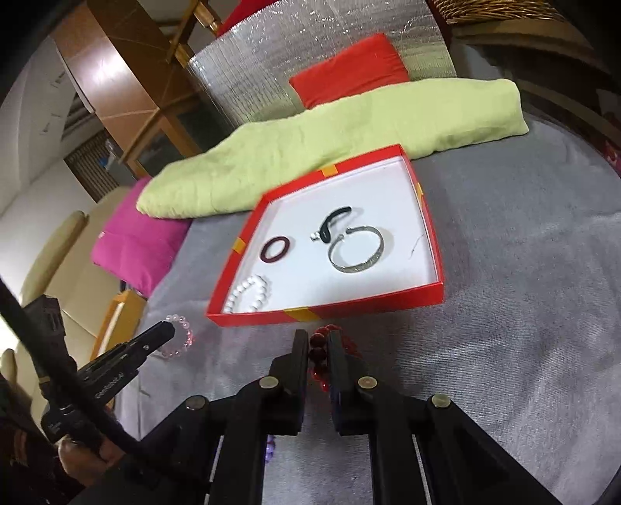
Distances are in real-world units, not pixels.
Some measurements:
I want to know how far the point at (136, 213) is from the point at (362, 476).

Measured in 3D, the distance from the point at (136, 213) to the point at (362, 476) is 77.0 centimetres.

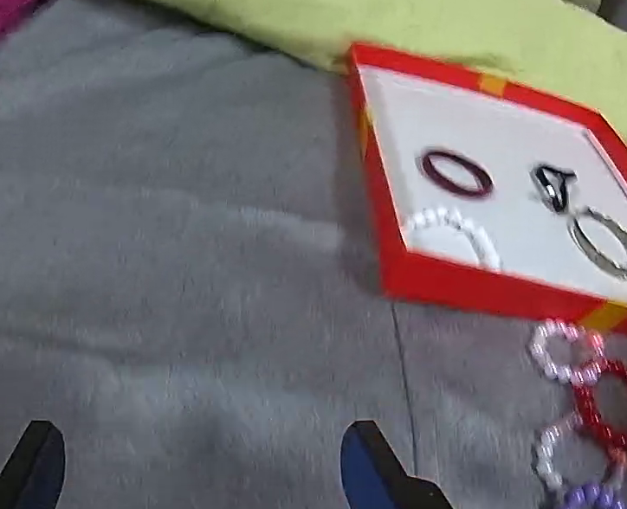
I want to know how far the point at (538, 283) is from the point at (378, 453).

Measured in 3D, the distance from the point at (538, 283) to the point at (378, 453) is 18.7 centimetres.

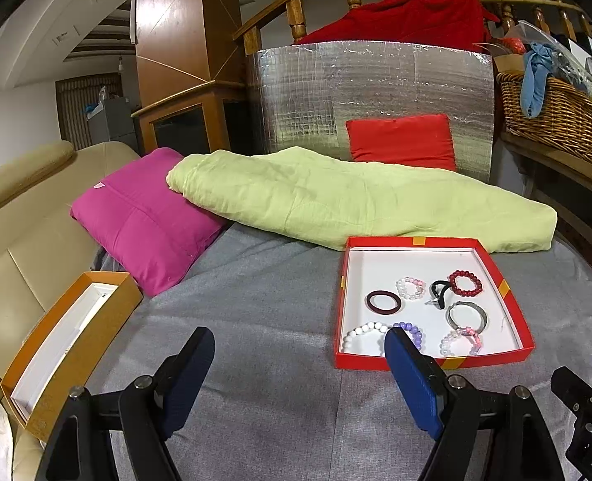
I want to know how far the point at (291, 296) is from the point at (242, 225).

Measured in 3D, the distance from the point at (291, 296) to the point at (242, 225) is 24.7 centimetres.

